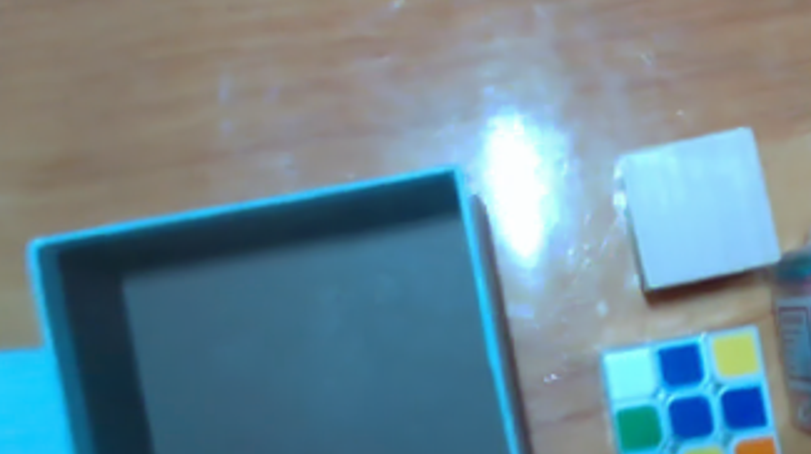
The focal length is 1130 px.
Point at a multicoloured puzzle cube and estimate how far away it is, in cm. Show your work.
Pixel: (684, 385)
Edges: (615, 431), (770, 403)
Apparent size = sqrt((770 - 615)**2 + (431 - 403)**2) = 158 px
True size ~ 5.4 cm
Depth = focal length * true size / apparent size = 1130 * 5.4 / 158 = 38.6 cm
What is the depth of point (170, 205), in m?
0.448
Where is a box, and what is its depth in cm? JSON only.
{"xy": [275, 330], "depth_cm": 44.4}
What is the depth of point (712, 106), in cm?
44.8
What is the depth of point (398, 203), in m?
0.415
